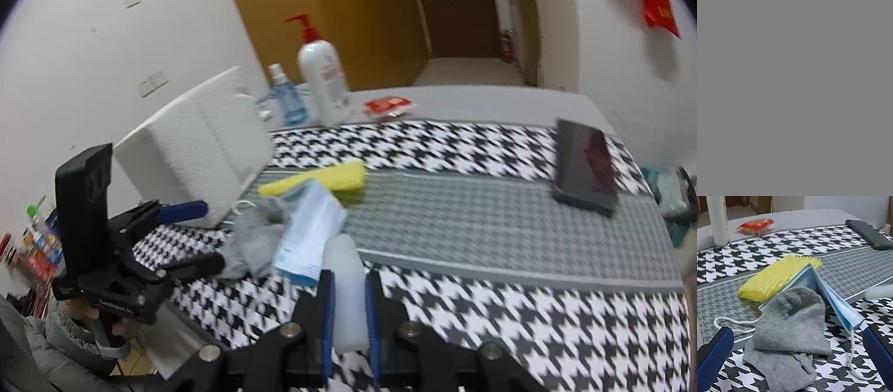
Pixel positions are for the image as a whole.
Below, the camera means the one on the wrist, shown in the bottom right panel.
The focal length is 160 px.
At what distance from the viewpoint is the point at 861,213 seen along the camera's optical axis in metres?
1.546

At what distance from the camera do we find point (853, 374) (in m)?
0.139

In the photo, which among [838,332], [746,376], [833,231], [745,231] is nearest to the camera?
[746,376]

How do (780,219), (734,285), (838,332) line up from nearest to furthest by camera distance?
(838,332)
(734,285)
(780,219)

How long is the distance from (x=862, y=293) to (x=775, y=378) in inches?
6.71

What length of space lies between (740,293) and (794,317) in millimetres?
79

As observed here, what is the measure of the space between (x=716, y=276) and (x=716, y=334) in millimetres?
166

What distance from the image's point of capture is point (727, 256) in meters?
0.274

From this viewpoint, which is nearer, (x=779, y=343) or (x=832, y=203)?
(x=779, y=343)

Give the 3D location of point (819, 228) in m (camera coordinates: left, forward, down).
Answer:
(-0.065, 0.383, -0.171)

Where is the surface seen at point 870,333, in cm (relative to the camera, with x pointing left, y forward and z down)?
(-5.3, 9.9, 2.8)

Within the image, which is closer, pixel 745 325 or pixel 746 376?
pixel 746 376

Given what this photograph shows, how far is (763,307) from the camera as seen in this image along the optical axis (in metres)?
0.168

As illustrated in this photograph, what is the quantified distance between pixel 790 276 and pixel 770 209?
2829 millimetres

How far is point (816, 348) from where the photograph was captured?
0.477 ft

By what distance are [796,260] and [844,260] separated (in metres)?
0.106

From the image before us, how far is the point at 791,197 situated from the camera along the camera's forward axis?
137.8 centimetres

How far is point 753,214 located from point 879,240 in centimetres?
286.7

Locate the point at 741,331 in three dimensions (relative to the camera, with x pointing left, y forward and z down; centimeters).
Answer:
(6.2, 17.0, 4.3)

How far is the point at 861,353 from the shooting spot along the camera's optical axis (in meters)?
0.155

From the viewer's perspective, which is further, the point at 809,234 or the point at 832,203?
the point at 832,203

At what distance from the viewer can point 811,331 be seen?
0.517ft

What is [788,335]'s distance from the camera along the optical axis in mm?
147
